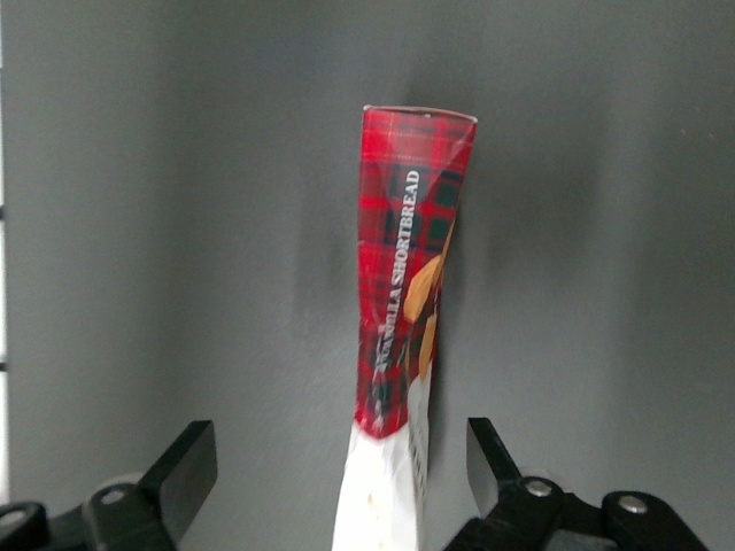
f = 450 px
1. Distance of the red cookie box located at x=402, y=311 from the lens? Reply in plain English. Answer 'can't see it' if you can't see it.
It's roughly 0.172 meters from the lens.
